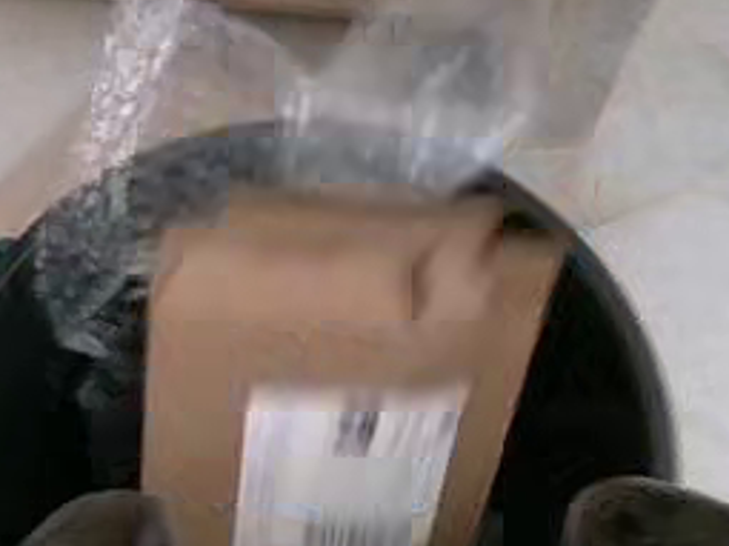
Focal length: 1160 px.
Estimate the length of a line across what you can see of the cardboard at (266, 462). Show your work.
Actual size ≈ 14.9 cm
Edge pixels: (144, 458), (492, 472)
Apparent size = sqrt((492 - 144)^2 + (472 - 458)^2) = 348 px
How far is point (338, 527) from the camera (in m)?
0.516
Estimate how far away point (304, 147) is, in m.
0.461
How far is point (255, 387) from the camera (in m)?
0.470
